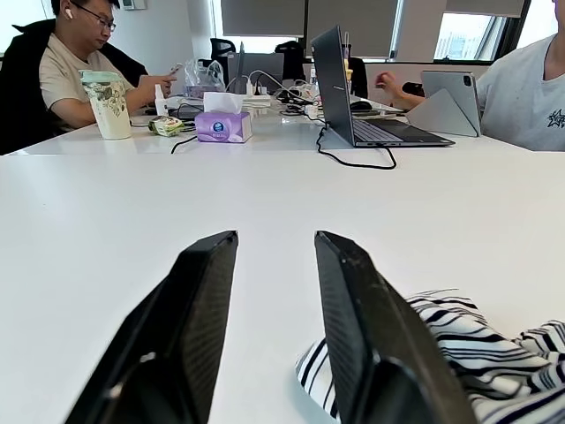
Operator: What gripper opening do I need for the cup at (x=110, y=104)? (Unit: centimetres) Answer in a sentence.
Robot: To fit around the cup at (x=110, y=104), the fingers should spread 8 cm.
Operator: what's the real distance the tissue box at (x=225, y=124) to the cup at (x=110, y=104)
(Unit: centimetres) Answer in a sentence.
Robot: The distance of the tissue box at (x=225, y=124) from the cup at (x=110, y=104) is about 27 cm.
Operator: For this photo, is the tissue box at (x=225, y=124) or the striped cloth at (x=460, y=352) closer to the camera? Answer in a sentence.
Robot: In the comparison between the tissue box at (x=225, y=124) and the striped cloth at (x=460, y=352), the closer to the camera is the striped cloth.
